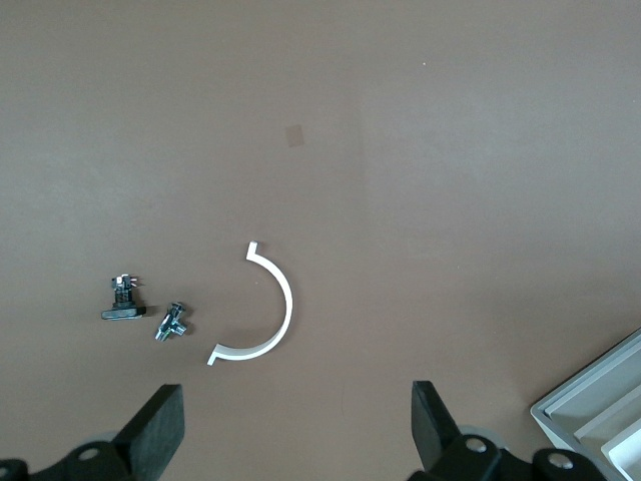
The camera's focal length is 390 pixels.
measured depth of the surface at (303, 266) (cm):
58.1
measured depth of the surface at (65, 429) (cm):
59.1
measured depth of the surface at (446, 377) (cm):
60.7
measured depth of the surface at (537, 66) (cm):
56.4
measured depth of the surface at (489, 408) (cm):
61.4
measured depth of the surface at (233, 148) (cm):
56.0
